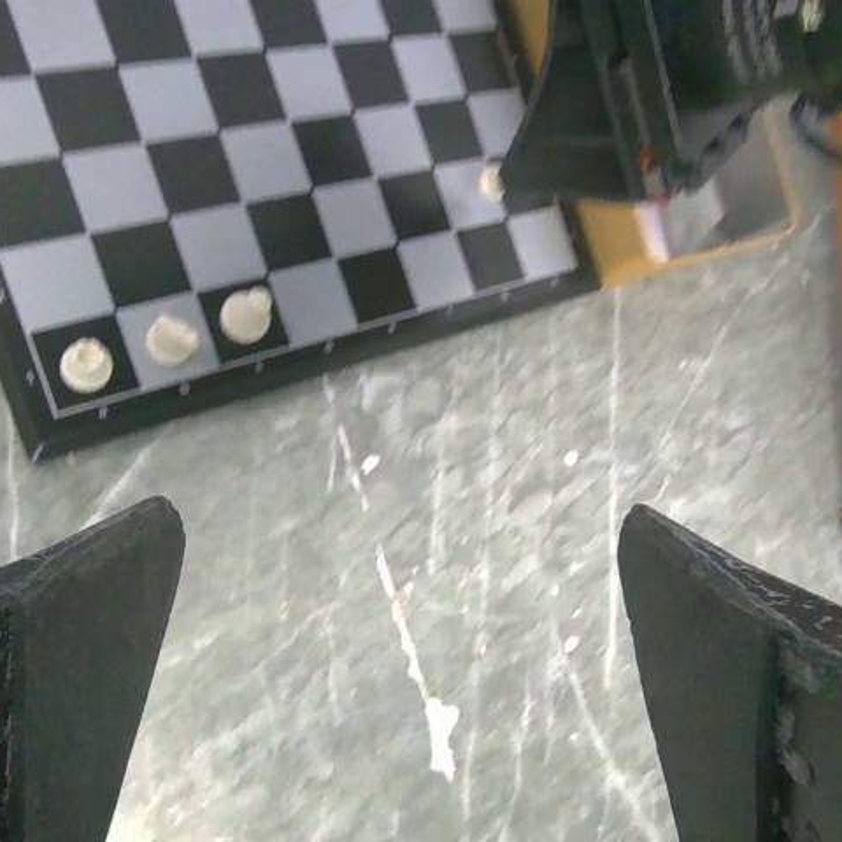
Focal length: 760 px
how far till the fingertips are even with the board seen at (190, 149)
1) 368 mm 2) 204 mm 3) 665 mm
2
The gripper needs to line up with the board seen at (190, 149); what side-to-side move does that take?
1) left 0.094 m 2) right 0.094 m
1
